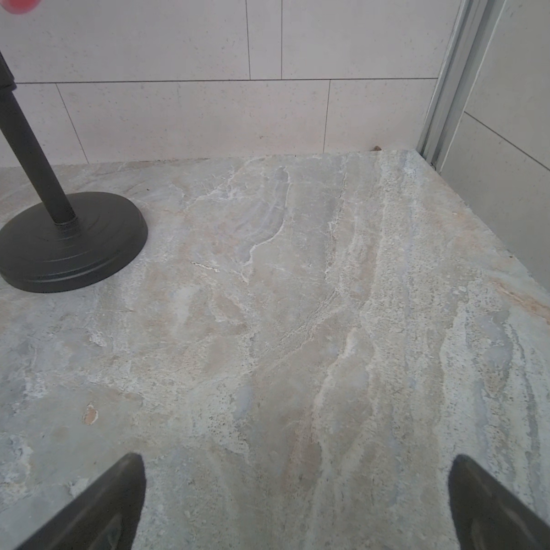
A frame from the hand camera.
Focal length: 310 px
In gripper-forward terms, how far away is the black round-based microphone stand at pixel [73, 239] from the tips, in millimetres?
189 millimetres
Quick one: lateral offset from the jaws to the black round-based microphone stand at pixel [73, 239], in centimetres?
left by 18.9 centimetres
